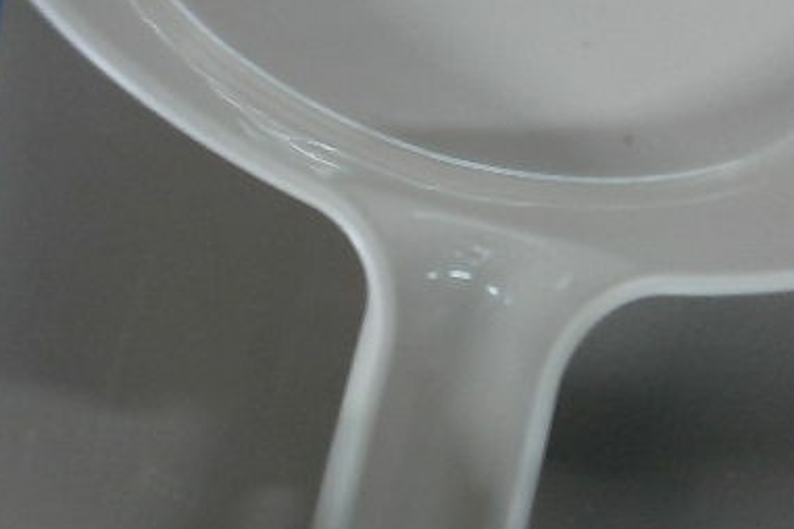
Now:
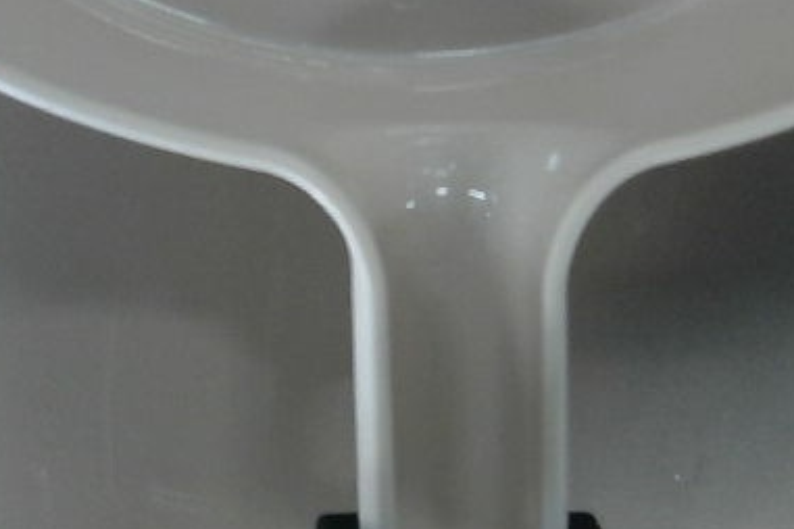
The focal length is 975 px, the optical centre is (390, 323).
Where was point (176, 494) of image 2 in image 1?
[165, 478]
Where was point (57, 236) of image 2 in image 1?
[102, 182]
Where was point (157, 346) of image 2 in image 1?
[179, 313]
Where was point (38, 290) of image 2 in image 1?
[70, 235]
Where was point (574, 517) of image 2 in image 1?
on the gripper
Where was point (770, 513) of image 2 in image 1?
out of view
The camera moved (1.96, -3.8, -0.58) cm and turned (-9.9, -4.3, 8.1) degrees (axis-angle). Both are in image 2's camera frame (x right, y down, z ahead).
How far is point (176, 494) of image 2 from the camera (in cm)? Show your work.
Same point in image 1: (165, 478)
Lens distortion: small
Corrected for the turn = (165, 478) rotated by (9.9, 4.3, -8.1) degrees = (255, 332)
Shift in y = 332 − 494 = -162 px
Pixels from centre = 332 − 323 = 9 px
Depth = (focal length × move down − pixels from centre × move ahead) ÷ shift = (975 × (-3.8) − 9 × (-0.58)) ÷ (-162) = (-3705 − (-5.22)) ÷ (-162) = -3699.78 ÷ (-162) = 22.8 cm
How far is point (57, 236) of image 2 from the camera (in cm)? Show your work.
Same point in image 1: (102, 182)
Lens distortion: small
Corrected for the turn = (102, 182) rotated by (9.9, 4.3, -8.1) degrees = (142, 47)
Shift in y = 47 − 236 = -189 px
Pixels from centre = 47 − 323 = -276 px
Depth = (focal length × move down − pixels from centre × move ahead) ÷ shift = (975 × (-3.8) − (-276) × (-0.58)) ÷ (-189) = (-3705 − 160.08) ÷ (-189) = -3865.08 ÷ (-189) = 20.5 cm
